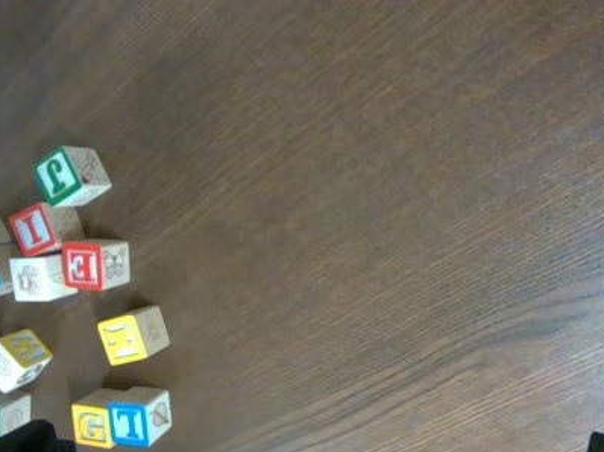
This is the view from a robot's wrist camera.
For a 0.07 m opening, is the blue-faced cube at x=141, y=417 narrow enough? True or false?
true
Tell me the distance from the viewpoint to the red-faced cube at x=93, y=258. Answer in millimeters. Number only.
321
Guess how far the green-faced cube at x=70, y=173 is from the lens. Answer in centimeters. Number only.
31.4
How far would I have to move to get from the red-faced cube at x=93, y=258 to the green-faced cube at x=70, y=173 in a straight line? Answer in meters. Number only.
0.056
